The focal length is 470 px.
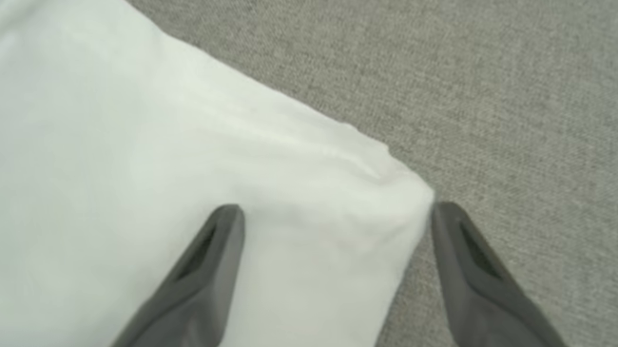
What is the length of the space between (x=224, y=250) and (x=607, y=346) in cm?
10.1

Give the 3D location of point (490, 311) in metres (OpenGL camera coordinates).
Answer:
(0.030, -0.023, -0.078)

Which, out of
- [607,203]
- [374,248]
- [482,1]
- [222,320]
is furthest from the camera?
[482,1]

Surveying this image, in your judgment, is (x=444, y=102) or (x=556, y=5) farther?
(x=556, y=5)

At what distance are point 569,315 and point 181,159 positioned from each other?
10.7 centimetres

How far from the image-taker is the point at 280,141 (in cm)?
12.0

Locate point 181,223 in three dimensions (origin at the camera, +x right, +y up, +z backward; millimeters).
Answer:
(-30, -12, -111)

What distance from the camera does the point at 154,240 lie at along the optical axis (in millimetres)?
108

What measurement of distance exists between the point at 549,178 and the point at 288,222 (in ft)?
0.258

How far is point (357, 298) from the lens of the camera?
112 mm

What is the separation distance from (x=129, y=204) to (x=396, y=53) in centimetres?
9.1

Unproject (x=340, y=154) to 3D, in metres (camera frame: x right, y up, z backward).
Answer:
(0.008, 0.005, -0.120)

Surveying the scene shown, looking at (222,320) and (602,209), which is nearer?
(222,320)

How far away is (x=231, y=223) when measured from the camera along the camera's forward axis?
0.101 m

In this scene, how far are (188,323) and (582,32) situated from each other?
160 mm

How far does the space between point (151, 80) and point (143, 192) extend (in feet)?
0.097

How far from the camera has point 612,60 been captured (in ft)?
0.517

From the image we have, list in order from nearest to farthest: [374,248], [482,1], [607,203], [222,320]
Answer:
[222,320] < [374,248] < [607,203] < [482,1]

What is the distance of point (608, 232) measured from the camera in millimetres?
130

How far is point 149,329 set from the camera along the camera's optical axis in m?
0.075

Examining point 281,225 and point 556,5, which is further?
point 556,5

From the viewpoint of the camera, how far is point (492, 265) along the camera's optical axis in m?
0.087

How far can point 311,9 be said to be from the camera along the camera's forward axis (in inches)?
5.99
